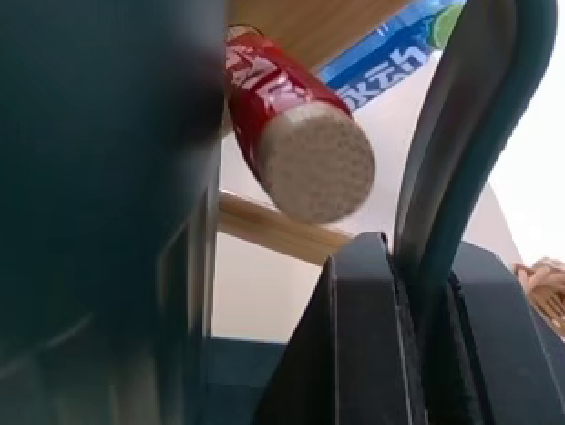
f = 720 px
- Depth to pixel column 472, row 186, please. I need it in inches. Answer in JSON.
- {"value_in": 2.7}
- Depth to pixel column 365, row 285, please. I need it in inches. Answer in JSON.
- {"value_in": 3.0}
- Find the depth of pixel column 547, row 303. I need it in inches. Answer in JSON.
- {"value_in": 12.8}
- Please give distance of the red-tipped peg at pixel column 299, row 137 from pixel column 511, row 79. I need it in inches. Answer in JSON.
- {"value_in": 0.8}
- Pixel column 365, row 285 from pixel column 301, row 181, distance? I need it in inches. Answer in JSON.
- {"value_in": 0.6}
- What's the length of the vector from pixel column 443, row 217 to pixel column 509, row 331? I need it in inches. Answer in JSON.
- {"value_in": 0.5}
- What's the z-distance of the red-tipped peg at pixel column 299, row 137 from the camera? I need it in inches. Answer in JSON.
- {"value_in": 2.6}
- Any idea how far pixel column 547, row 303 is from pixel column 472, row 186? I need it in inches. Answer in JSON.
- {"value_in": 11.0}
